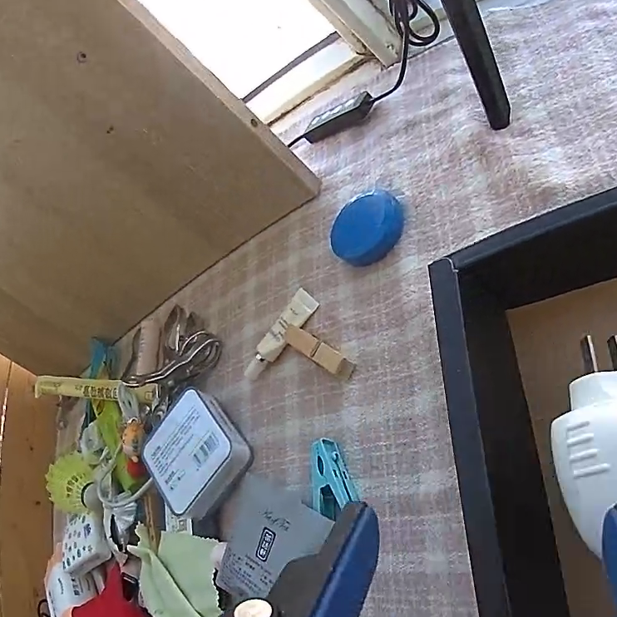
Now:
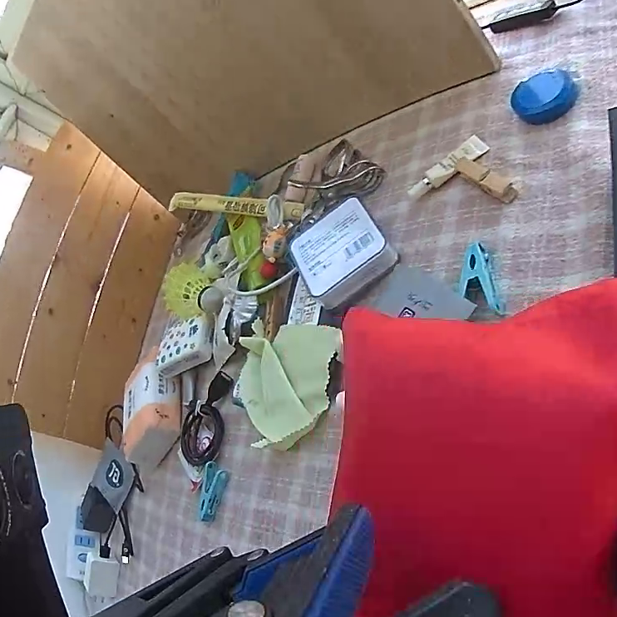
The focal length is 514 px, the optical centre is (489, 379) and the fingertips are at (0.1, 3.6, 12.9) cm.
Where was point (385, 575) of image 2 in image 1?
out of view
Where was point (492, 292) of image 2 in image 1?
[347, 499]
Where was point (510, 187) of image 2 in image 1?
[345, 361]
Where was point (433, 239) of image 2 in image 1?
[280, 428]
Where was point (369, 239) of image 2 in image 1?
[214, 442]
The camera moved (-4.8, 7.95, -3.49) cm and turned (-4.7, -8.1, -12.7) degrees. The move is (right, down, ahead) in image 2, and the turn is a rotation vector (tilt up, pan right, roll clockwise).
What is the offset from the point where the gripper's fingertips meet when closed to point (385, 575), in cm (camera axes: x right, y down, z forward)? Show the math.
Match in image 1: out of view, so can't triangulate
Depth by eye ~ 12.5 cm
Right of the camera ~ -2.7 cm
Down from the camera ~ 5.1 cm
Offset = (right, down, depth) - fingertips = (-2.7, 5.1, 12.5) - (0.1, 3.6, 12.9) = (-2.8, 1.5, -0.4) cm
Between the fingers? maybe
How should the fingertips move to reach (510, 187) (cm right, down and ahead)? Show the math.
Match in image 1: (345, 361)
Lens distortion: too large to triangulate
Depth by eye ~ 31.7 cm
Right of the camera ~ 1.4 cm
Down from the camera ~ -12.5 cm
Offset = (right, down, depth) - fingertips = (1.4, -12.5, 31.7) - (0.1, 3.6, 12.9) = (1.3, -16.1, 18.8) cm
Between the fingers? no
